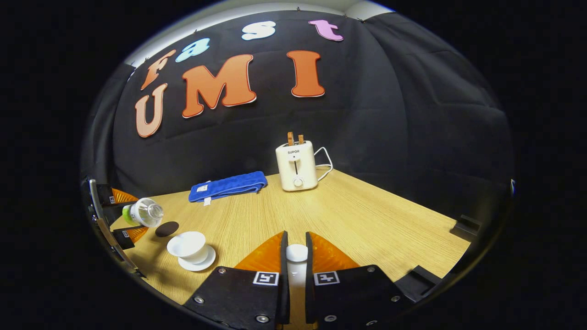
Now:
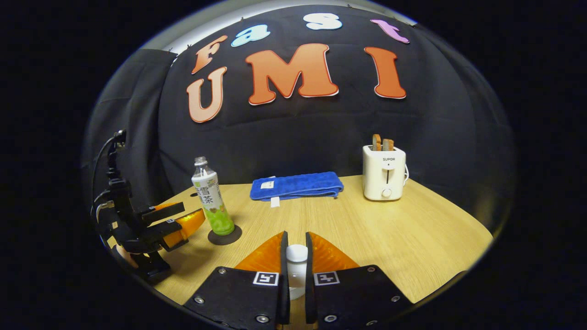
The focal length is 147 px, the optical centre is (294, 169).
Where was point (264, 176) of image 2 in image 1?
[202, 182]
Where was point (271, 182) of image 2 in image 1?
[206, 186]
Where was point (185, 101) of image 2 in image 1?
[134, 117]
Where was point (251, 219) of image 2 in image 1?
[187, 217]
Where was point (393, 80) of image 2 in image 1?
[312, 80]
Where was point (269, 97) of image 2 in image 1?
[198, 110]
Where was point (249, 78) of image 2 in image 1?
[183, 93]
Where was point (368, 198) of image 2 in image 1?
[284, 190]
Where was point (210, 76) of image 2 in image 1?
[154, 92]
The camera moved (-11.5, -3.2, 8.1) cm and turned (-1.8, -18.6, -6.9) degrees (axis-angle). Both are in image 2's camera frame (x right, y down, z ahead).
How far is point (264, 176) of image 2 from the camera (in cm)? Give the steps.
Match in image 1: (202, 182)
Lens distortion: too large to triangulate
Estimated depth ≈ 72.8 cm
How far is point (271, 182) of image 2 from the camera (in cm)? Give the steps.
Match in image 1: (206, 186)
Lens distortion: too large to triangulate
Estimated depth ≈ 65.8 cm
